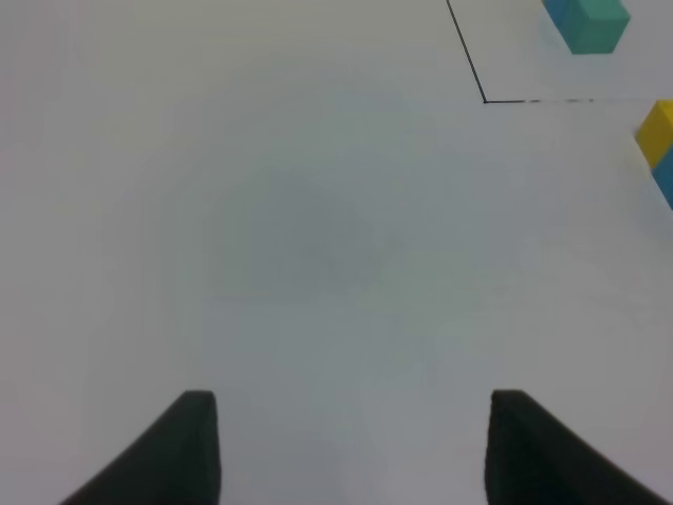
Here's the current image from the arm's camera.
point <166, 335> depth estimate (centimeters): 39
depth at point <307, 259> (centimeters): 43
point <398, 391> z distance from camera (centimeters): 37
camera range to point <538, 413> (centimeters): 11
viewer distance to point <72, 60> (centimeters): 54
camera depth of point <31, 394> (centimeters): 36
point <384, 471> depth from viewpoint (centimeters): 34
